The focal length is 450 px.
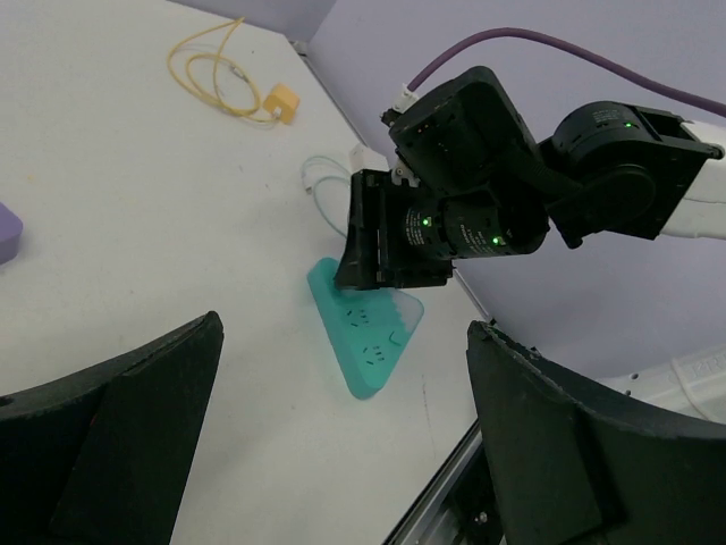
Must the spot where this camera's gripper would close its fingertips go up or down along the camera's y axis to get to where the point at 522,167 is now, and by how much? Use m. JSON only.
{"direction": "up", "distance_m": 0.082}

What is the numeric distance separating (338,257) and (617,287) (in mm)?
429

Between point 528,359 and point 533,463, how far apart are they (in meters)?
0.03

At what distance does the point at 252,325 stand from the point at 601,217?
29.6 cm

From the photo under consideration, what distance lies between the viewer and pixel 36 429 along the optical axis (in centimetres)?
6.6

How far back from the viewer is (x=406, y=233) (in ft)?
1.18

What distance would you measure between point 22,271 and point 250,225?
0.21 m

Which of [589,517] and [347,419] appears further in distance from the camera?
[347,419]

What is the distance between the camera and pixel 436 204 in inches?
13.06

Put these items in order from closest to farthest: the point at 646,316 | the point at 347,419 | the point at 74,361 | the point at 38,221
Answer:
the point at 74,361
the point at 38,221
the point at 347,419
the point at 646,316

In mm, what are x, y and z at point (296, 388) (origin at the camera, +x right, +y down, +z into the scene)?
(-59, 103, 403)

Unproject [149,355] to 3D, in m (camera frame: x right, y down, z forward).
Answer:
(-0.050, 0.019, 0.105)

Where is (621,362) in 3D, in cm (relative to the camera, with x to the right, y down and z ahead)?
(40.3, 13.5, 68.2)

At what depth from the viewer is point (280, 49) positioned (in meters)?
0.75

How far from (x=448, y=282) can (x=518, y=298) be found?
0.474 ft

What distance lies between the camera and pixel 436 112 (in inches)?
9.97

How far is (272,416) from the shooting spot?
37.3 cm

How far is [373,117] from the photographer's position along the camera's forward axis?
2.698ft

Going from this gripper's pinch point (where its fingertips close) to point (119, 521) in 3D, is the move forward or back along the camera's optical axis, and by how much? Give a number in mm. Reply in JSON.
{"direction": "back", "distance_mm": 60}

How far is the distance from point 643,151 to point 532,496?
224mm

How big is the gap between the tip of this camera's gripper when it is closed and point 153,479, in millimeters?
70

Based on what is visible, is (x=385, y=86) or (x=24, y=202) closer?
(x=24, y=202)

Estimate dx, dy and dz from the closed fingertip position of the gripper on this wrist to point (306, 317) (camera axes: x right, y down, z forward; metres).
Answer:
(-0.050, 0.025, 0.309)

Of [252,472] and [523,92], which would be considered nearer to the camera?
[252,472]

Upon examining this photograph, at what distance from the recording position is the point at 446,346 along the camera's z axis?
1.943ft

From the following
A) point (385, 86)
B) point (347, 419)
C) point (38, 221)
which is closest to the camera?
point (38, 221)

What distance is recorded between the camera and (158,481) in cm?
10.5
